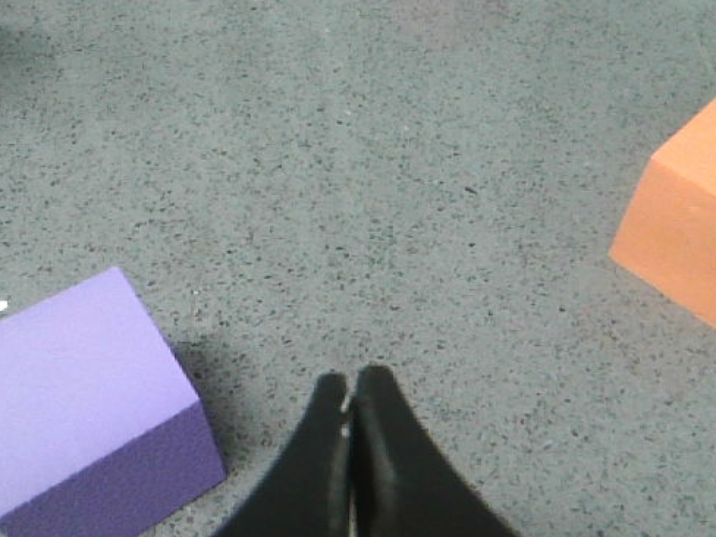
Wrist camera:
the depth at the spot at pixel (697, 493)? 26.2 cm.
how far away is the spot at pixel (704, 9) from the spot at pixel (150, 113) 33.6 cm.
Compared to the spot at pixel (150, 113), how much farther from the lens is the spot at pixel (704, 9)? 6.5 cm.
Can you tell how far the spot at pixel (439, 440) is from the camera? 27.1 cm.
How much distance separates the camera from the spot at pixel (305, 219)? 33.3 cm.
